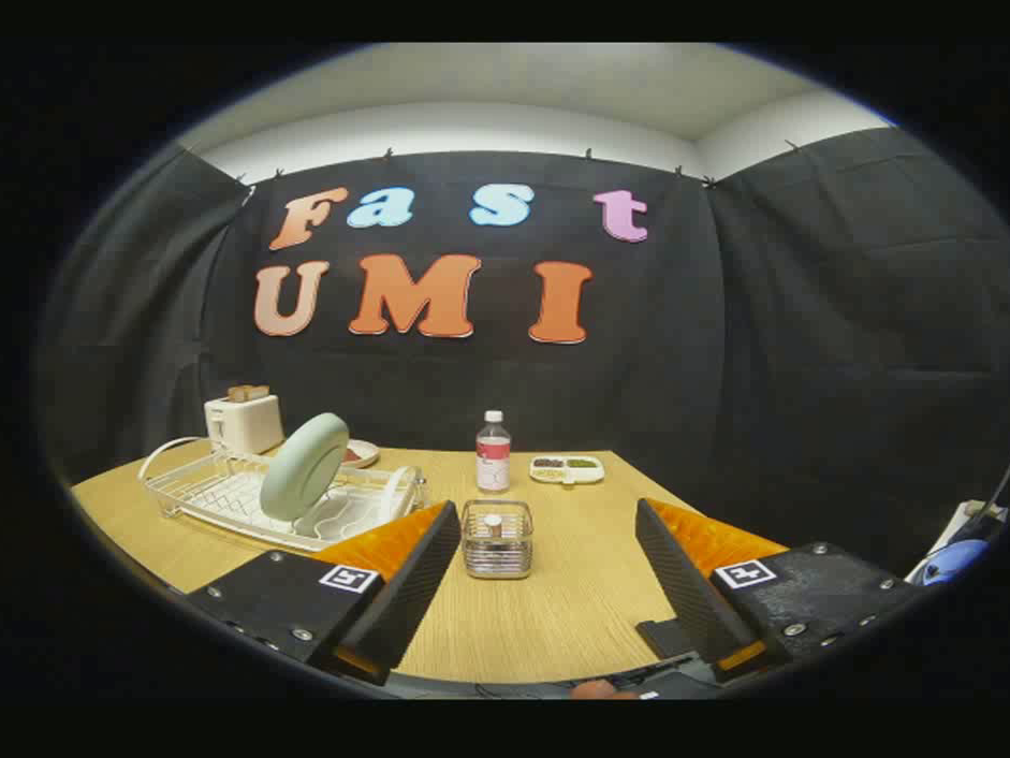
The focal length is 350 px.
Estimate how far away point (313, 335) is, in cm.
85.7
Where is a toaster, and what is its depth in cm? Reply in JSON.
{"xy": [245, 419], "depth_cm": 56.6}
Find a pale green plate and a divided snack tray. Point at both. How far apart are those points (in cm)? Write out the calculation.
Pale green plate: at (303, 468), depth ≈ 29.2 cm
Divided snack tray: at (568, 468), depth ≈ 70.7 cm
Gap in the image plane ≈ 31.9 cm
Depth gap = 70.7 − 29.2 = 41.5 cm
Total distance = √(gap in the image plane² + depth gap²) = √(31.9² + 41.5²) = 52.3 cm
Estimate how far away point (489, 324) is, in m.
0.903
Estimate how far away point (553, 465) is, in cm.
72.9
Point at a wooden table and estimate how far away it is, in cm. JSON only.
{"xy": [570, 597], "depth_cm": 29.8}
